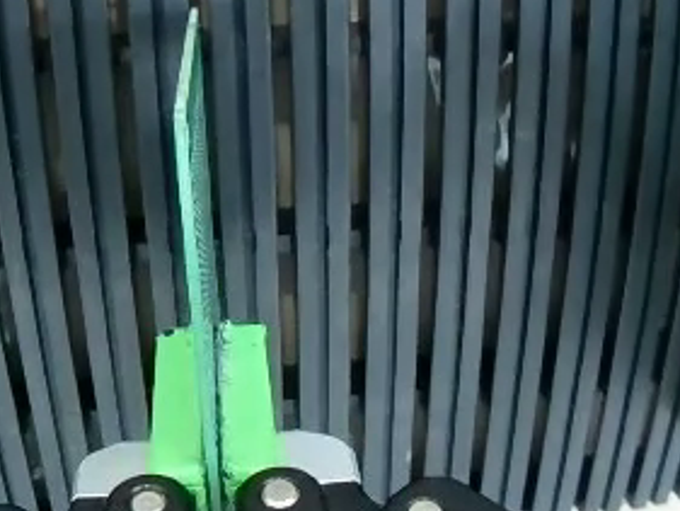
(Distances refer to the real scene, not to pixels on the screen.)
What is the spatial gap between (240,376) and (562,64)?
9.6cm

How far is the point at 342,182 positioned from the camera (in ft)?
0.593

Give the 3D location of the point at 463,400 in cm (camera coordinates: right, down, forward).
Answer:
(3.0, 3.5, 21.1)

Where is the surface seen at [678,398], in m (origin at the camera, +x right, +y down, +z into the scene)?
(0.091, 0.040, 0.224)

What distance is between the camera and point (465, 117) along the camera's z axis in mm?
180

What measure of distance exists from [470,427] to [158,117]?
108 mm

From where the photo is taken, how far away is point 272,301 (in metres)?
0.190

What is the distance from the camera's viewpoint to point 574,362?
21.1cm

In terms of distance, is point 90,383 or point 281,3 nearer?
point 281,3

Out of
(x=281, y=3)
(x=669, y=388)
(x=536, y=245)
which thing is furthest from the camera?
(x=669, y=388)

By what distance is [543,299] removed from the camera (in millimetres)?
201

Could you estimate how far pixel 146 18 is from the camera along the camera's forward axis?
0.161 metres

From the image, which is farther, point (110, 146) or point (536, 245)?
point (536, 245)

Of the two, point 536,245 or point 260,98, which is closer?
point 260,98

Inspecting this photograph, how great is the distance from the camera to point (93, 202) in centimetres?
17.8

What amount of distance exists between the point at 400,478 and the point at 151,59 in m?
0.120

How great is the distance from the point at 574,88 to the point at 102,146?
101 mm

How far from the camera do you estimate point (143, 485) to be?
10.7cm

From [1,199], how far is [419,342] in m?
0.100

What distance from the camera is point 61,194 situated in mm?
179

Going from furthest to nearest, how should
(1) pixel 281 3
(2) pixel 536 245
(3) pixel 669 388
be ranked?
(3) pixel 669 388, (2) pixel 536 245, (1) pixel 281 3

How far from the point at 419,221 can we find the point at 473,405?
0.174 ft

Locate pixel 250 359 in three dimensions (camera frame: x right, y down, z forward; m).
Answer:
(-0.014, 0.016, 0.136)
